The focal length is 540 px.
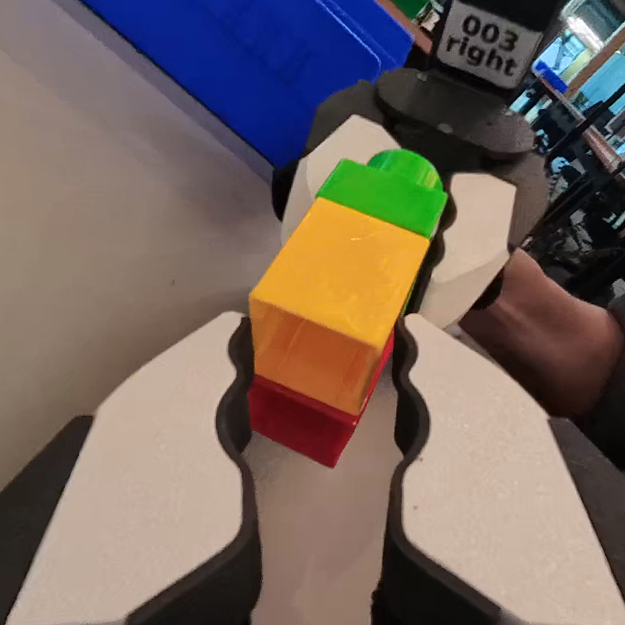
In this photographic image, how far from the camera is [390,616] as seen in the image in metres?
0.20

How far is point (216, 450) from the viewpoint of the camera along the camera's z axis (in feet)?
0.28

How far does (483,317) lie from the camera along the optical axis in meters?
0.38

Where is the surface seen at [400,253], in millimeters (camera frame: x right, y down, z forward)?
(21, -13, 128)

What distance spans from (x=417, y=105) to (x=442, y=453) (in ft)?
0.62

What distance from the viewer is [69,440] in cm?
8.7

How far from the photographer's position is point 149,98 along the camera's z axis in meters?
0.36

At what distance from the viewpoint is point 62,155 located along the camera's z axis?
10.54 inches

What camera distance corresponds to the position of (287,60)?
0.36 m

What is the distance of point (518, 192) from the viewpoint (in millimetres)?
215

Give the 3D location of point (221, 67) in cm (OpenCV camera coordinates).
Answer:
(-5.9, -16.0, 37.8)

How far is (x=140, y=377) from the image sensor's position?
0.10 meters

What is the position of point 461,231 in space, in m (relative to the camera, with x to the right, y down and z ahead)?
(0.052, -0.027, 0.190)
